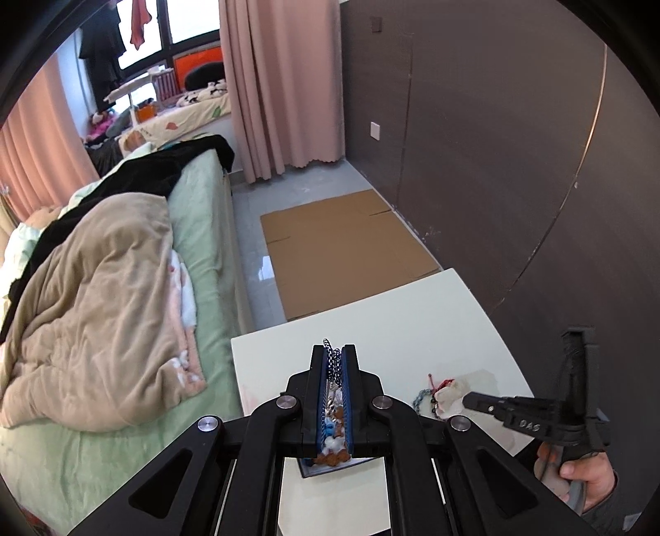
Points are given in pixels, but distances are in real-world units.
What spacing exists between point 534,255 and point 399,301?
506 millimetres

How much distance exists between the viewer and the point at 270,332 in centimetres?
42.4

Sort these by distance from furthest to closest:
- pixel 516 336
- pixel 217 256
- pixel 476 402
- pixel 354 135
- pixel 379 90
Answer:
pixel 354 135, pixel 379 90, pixel 516 336, pixel 217 256, pixel 476 402

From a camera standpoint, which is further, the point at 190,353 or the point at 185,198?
the point at 185,198

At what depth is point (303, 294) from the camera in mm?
1030

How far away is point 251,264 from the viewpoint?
1.15 m

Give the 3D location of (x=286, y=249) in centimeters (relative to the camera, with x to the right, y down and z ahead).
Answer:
(-21.8, -17.7, 119.0)

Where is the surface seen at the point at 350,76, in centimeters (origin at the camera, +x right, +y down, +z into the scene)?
(11.1, -128.6, 115.9)

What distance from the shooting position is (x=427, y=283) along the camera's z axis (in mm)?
467

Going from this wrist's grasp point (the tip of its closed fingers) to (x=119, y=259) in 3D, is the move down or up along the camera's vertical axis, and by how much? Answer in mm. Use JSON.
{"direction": "up", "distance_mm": 98}

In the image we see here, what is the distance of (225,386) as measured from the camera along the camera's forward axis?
373 millimetres

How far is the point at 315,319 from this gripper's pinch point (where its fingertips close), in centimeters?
30.8

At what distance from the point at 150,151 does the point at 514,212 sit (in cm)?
161.8

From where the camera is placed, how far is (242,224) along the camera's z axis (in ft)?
4.38

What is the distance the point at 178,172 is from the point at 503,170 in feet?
3.91

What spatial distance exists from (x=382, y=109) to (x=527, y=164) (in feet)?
2.77

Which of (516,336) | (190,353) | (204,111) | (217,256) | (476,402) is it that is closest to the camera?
(476,402)

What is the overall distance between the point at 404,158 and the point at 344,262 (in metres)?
0.58

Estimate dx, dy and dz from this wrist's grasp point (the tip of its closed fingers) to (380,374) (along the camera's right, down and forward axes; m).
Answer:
(0.075, 0.102, 0.242)

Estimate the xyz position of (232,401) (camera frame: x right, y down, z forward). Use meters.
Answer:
(-0.161, 0.186, 0.359)

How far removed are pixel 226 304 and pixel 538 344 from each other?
0.93 metres

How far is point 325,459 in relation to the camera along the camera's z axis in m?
0.28

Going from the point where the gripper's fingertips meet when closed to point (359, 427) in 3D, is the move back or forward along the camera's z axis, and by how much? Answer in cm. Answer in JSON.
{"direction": "back", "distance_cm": 5.9}

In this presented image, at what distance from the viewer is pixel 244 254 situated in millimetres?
1192

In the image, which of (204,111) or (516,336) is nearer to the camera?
(516,336)

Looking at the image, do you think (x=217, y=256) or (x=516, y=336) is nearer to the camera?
(x=217, y=256)

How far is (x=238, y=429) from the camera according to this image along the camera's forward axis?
0.225 feet
